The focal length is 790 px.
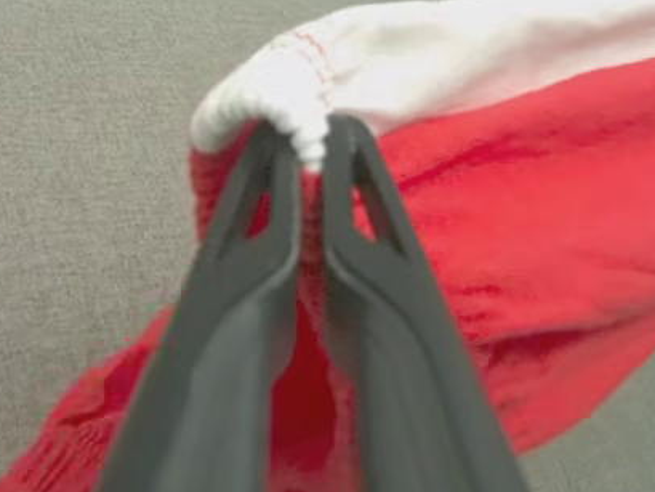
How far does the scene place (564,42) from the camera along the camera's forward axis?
0.146 meters

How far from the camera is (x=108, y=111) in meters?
0.304

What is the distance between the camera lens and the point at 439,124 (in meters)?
0.128

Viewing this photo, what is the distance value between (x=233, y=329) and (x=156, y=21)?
1.014ft

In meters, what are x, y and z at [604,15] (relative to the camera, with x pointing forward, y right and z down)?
(0.152, 0.055, -0.046)

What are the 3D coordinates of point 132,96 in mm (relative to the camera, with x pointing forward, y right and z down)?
(314, -81, -61)

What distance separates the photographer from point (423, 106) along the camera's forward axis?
12.3cm

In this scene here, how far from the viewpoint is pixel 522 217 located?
14.2cm

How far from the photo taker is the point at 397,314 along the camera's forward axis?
0.074 meters

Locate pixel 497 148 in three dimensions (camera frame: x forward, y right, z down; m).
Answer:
(0.141, 0.030, -0.018)

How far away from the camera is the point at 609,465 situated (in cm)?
35.0

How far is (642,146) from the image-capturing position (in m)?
0.167

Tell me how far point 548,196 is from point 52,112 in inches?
8.11

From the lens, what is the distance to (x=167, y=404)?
0.216 ft
